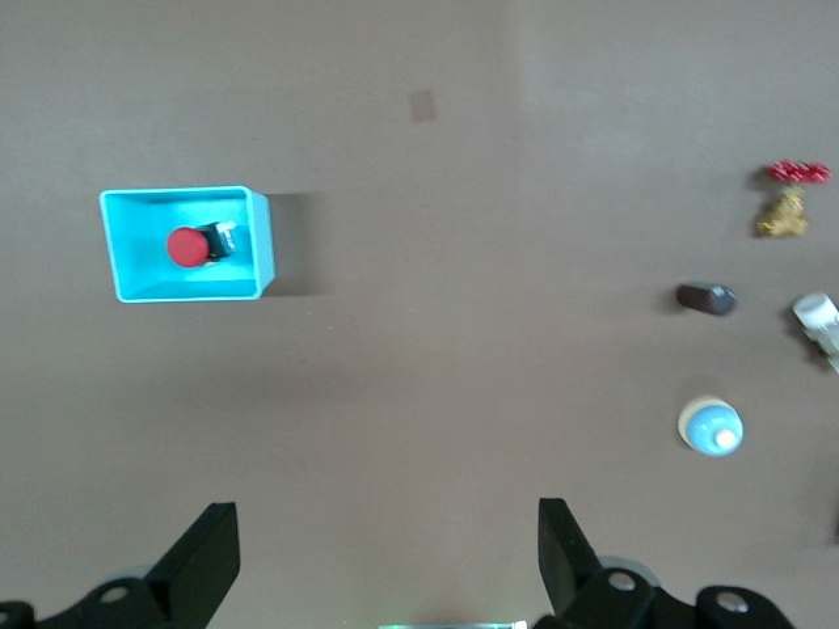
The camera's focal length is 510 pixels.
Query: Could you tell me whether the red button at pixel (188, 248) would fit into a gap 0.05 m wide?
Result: Yes.
